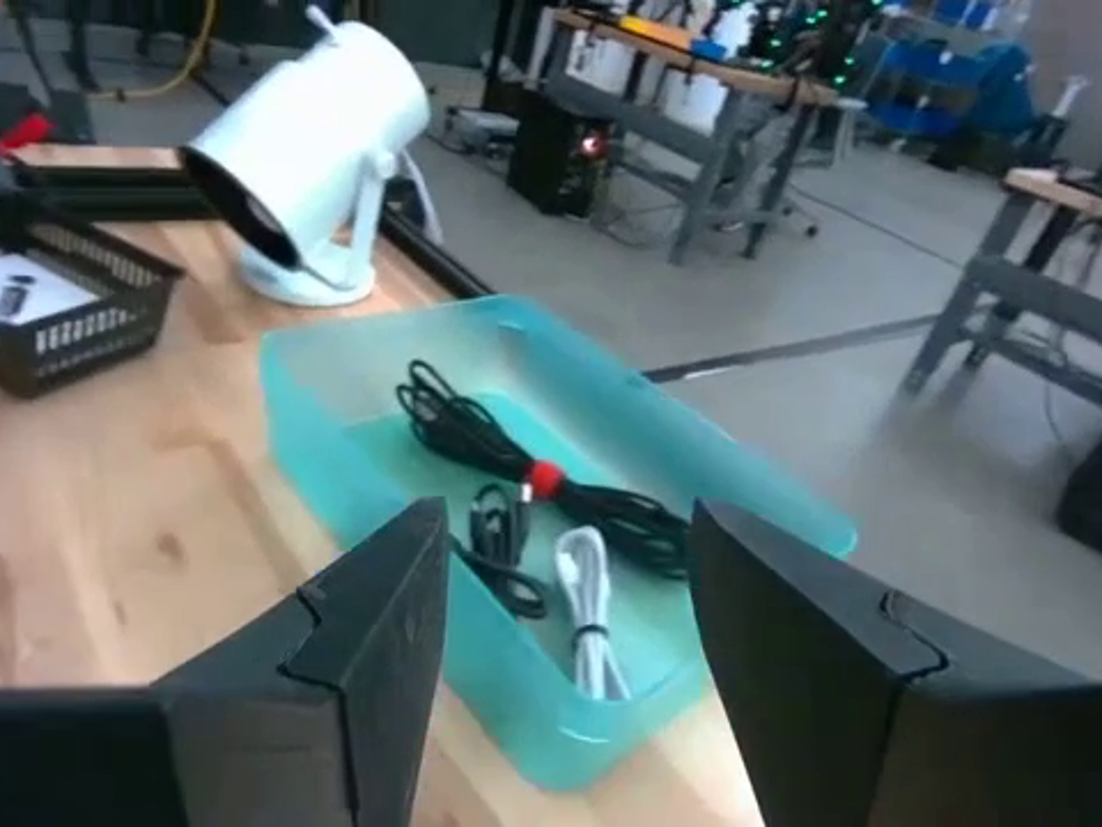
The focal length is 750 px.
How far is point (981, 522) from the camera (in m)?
2.127
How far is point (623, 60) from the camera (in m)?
3.643
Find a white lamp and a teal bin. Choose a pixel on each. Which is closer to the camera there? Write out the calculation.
White lamp: pixel (315, 127), depth ≈ 48.1 cm
Teal bin: pixel (545, 518), depth ≈ 40.0 cm
Compare the depths: 40.0 < 48.1
Closer: teal bin
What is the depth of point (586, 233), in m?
3.355
